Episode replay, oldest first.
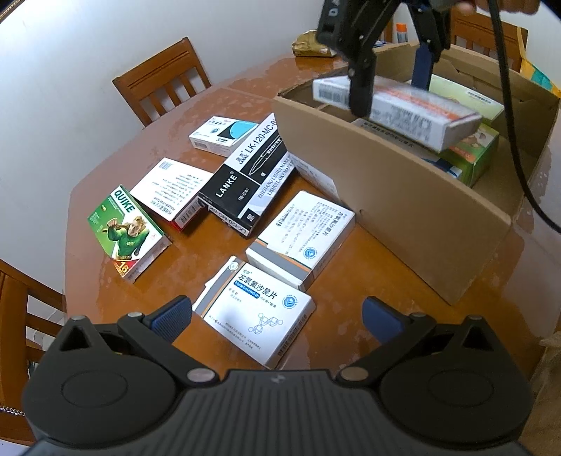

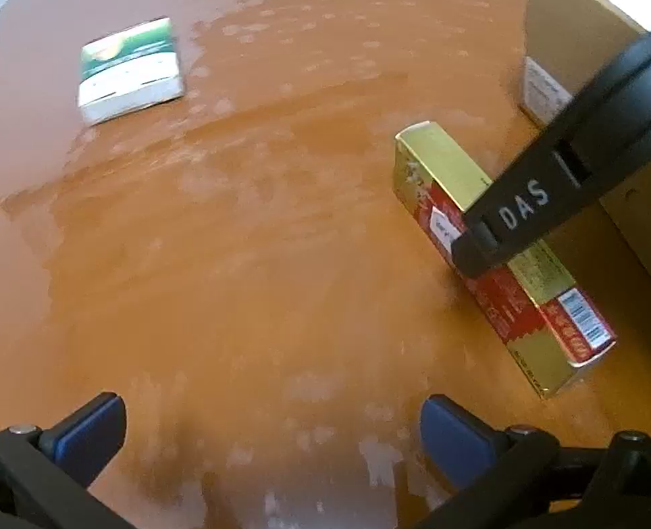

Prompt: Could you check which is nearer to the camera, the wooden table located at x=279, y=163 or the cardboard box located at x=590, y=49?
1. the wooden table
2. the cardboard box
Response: 2. the cardboard box

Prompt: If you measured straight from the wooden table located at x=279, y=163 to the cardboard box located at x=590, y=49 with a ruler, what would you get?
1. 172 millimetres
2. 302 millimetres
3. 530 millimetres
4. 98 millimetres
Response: 1. 172 millimetres

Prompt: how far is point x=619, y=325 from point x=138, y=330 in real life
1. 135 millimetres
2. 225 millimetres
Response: 2. 225 millimetres

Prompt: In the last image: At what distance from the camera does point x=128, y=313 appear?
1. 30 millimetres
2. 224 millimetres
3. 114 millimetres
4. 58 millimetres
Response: 2. 224 millimetres

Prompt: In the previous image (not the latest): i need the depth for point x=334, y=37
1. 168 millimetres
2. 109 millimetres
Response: 2. 109 millimetres

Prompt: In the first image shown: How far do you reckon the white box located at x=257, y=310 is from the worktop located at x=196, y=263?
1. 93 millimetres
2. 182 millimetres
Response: 1. 93 millimetres

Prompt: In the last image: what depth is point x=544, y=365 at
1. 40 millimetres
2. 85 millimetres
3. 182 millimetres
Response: 3. 182 millimetres

